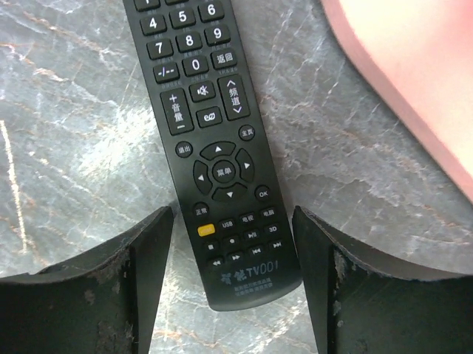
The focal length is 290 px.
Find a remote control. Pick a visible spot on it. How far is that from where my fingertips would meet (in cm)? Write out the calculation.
Where the fingertips would meet: pixel (230, 212), depth ≈ 14.9 cm
Remote control: pixel (188, 42), depth ≈ 12.8 cm
Forward = object depth - fingertip depth = 12.8 - 14.9 = -2.1 cm
Right of the fingertips ≈ -1.9 cm
Down from the fingertips ≈ -7.8 cm
Distance = √(forward² + right² + down²) = √((-2.1)² + (-1.9)² + (-7.8)²) = 8.3 cm
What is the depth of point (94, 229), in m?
0.152
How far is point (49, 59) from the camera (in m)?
0.141
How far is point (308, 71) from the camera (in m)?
0.150
